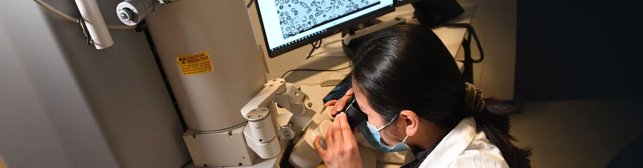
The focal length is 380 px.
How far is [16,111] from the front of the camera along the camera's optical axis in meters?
0.62

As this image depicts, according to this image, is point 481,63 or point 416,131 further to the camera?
point 481,63

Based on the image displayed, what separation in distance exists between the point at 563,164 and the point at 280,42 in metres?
1.50

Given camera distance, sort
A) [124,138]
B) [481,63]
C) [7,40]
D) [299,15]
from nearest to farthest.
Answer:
[7,40] < [124,138] < [299,15] < [481,63]

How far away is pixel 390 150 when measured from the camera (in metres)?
0.87

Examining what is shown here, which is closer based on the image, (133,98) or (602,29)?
(133,98)

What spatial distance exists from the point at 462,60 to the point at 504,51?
50cm

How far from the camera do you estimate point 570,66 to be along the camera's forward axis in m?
1.89

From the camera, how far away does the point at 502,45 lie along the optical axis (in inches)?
77.0

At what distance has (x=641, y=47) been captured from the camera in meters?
1.57

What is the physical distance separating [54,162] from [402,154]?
71cm

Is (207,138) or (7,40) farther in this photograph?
(207,138)

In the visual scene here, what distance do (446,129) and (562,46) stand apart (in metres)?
1.42

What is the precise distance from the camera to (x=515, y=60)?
2002 mm

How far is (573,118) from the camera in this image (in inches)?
79.6

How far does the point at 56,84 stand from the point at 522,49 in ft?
6.56

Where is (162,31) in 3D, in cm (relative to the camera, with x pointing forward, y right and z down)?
(67, -29, -9)

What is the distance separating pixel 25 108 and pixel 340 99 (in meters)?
0.61

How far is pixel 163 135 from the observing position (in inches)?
30.5

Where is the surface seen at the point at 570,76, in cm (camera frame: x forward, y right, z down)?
(193, 128, -4)

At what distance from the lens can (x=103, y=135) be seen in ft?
2.11

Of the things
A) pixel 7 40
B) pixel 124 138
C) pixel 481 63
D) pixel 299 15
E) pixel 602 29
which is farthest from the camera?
pixel 481 63

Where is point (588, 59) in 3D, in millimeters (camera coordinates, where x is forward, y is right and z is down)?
(1806, 1284, -120)
